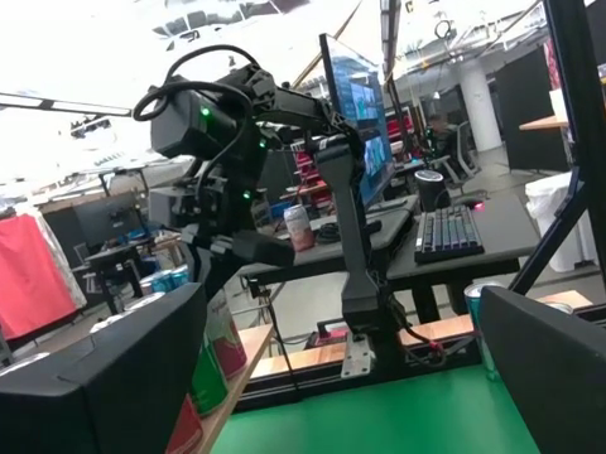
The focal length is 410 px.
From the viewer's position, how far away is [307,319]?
115.45 inches

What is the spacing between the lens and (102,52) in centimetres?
379.7

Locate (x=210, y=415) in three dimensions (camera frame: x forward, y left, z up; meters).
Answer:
(0.445, 0.102, -0.207)

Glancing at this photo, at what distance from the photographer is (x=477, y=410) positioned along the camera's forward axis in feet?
1.747

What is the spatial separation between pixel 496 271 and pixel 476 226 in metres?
0.255

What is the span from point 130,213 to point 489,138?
158.20 inches

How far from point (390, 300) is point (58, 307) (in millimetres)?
5017

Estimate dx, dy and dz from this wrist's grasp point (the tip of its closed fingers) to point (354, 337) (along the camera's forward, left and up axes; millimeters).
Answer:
(678, -88, -193)

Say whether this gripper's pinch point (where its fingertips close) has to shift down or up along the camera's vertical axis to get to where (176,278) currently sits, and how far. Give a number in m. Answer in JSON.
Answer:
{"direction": "down", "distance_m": 0.057}

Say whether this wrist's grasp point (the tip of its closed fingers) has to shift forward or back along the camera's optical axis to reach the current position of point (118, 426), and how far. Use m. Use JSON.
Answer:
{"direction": "back", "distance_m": 0.043}

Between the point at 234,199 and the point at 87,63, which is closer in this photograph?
the point at 234,199

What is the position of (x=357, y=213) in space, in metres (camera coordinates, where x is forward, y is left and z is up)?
(0.660, -0.089, 0.021)

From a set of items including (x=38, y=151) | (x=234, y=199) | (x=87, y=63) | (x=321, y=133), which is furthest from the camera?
(x=38, y=151)

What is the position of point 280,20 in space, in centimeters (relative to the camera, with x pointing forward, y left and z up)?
(406.7, 21.9, 205.2)

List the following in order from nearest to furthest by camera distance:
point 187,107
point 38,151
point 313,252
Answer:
point 187,107, point 313,252, point 38,151

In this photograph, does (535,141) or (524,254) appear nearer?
(524,254)

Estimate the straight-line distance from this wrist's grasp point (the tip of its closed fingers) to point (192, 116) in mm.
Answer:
315

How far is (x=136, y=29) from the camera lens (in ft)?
12.411

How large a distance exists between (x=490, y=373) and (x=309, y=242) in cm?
65.7

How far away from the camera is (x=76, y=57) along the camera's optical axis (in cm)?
371.7

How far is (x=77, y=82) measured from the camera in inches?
153.13

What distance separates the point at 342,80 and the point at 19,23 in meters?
3.575

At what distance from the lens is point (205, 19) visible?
12.698 ft

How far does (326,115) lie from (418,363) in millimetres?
421

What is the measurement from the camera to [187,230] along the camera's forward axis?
0.445 metres

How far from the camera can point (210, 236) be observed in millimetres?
432

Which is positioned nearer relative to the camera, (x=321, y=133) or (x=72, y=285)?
(x=321, y=133)
